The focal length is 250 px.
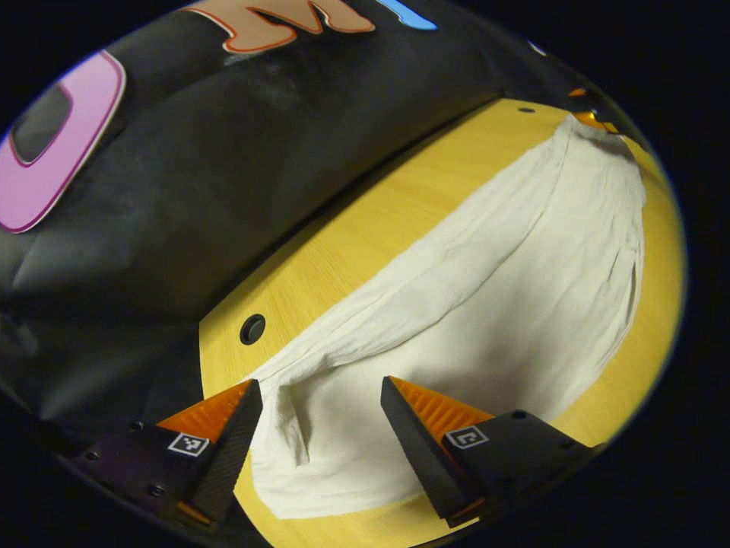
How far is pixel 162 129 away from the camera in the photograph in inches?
5.95

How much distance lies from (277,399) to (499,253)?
289 mm

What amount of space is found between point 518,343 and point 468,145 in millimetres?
437

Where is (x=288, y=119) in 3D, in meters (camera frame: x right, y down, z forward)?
(-0.092, -0.241, 0.259)

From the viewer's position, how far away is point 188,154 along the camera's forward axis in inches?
7.73

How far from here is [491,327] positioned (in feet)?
0.600

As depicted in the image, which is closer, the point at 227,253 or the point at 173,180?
the point at 173,180

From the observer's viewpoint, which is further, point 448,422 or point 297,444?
point 297,444

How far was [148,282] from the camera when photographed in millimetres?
246

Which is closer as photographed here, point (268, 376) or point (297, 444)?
point (297, 444)

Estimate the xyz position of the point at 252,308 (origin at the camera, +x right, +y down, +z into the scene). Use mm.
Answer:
(-179, 64, 356)

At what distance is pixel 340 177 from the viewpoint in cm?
37.9

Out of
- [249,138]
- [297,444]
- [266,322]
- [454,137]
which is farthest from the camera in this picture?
[454,137]

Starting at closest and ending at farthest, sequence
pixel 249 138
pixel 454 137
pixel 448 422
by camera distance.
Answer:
pixel 448 422
pixel 249 138
pixel 454 137

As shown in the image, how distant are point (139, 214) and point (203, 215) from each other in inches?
3.52

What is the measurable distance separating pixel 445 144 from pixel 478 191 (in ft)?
0.769

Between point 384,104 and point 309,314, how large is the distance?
41.1 centimetres

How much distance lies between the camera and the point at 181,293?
30.9cm

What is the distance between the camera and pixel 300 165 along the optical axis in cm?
31.9

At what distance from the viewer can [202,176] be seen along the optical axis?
0.745 feet

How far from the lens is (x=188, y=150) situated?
0.634ft

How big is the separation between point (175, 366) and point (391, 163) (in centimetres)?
65.4

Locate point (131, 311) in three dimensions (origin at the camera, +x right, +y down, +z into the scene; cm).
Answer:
(-35.9, 6.7, 24.4)
